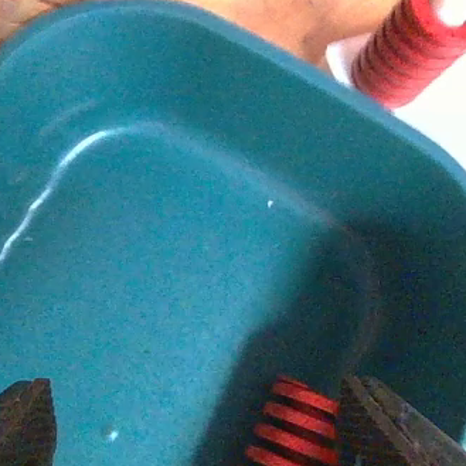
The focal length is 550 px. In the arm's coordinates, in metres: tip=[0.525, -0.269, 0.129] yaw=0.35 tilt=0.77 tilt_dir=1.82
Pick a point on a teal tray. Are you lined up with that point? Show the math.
Teal tray: pixel (293, 89)
Going straight down, the gripper lands at: (169, 397)
Gap right in the image ~ 0.035 m
Gap up in the image ~ 0.089 m
Image right, in the arm's axes = (cos(yaw), sin(yaw)) = (cos(0.35), sin(0.35)) = (0.939, 0.343)
Image up, in the arm's axes = (-sin(yaw), cos(yaw)) = (-0.343, 0.939)
Move = gap right * image right + gap up * image up = 0.035 * (0.939, 0.343) + 0.089 * (-0.343, 0.939) = (0.002, 0.096) m
New position = tip + move = (0.525, -0.269) + (0.002, 0.096) = (0.527, -0.173) m
Length of the move = sqrt(0.002**2 + 0.096**2) = 0.096 m
Lined up (within 0.02 m)? 0.096 >= 0.02, so no
